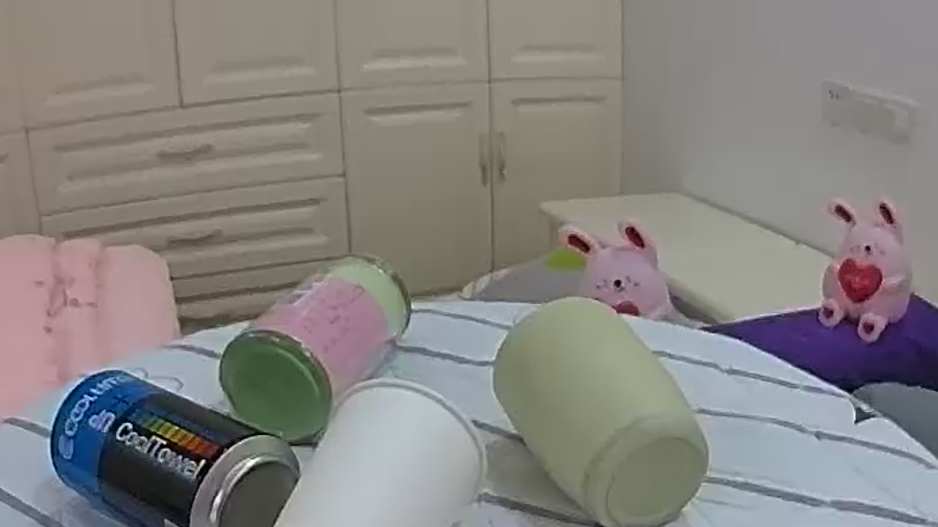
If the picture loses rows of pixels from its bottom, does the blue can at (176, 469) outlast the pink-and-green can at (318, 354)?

no

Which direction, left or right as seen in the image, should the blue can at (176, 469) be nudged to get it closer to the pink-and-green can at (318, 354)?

right

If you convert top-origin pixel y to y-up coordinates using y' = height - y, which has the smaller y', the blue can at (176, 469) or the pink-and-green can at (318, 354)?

the blue can

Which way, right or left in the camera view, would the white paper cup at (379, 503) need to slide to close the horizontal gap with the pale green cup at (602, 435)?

right

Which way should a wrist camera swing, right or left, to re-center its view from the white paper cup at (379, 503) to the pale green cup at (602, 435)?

right

